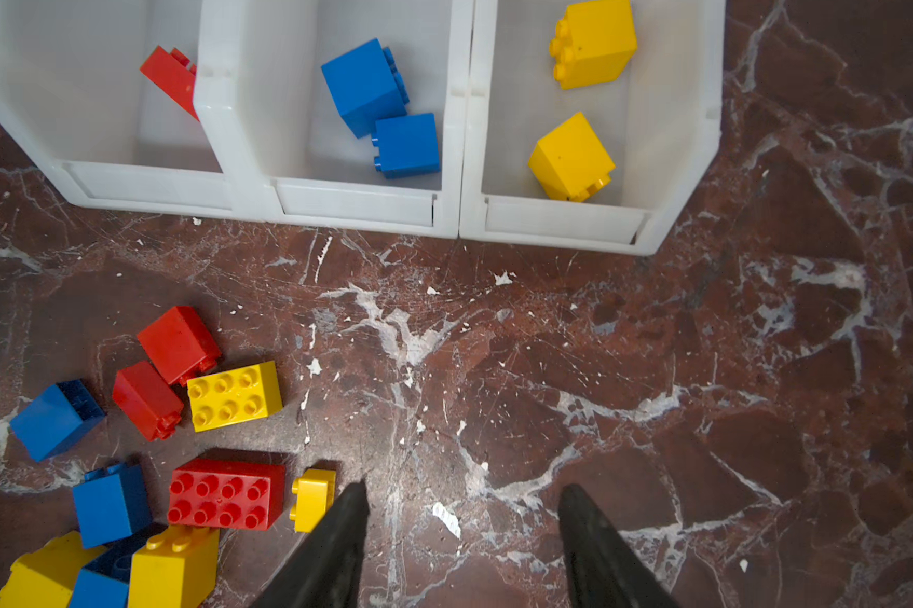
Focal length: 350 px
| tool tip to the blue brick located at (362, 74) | 22.1 cm. |
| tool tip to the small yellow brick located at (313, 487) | 17.3 cm. |
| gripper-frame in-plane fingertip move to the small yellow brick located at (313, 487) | Left 9.2 cm, then down 11.6 cm. |
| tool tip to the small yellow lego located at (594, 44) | 24.3 cm. |
